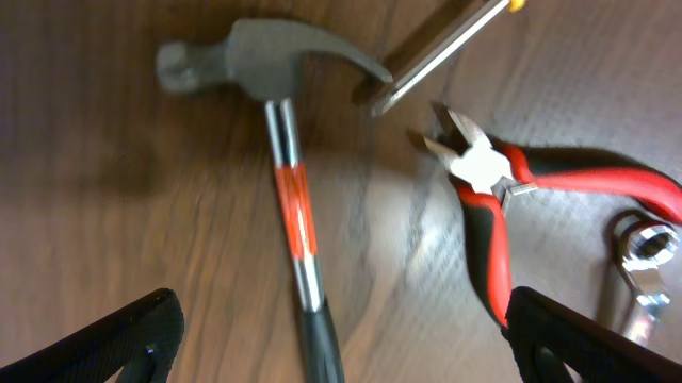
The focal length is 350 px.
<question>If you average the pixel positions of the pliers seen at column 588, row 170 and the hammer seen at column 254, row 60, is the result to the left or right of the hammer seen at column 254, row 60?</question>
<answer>right</answer>
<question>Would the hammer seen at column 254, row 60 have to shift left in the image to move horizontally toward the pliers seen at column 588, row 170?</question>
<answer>no</answer>
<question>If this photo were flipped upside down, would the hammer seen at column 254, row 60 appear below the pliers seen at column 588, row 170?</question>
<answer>yes</answer>
